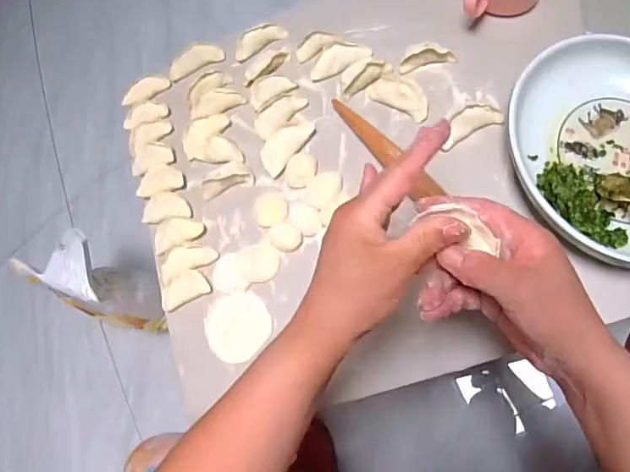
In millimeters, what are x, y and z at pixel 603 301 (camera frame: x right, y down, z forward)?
(263, 48, 426)

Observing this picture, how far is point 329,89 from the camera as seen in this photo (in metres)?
0.584

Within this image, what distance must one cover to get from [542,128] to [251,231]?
1.064ft

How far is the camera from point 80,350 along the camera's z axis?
1.011m

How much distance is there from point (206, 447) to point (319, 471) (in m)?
0.498

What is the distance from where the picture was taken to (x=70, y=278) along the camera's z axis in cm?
71.3

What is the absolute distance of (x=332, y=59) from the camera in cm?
58.2

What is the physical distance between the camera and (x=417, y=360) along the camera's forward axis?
480 millimetres

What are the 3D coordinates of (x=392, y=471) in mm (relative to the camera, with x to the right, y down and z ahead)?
(130, 384, 790)

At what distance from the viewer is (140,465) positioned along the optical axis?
1.265 feet

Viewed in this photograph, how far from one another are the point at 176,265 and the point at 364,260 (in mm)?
320

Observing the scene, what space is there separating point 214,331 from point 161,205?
0.553 feet

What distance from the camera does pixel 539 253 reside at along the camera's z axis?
0.296 metres

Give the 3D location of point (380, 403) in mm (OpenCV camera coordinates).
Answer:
(109, 272, 824)

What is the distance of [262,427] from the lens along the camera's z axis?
1.006 feet

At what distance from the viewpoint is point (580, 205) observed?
1.484 feet
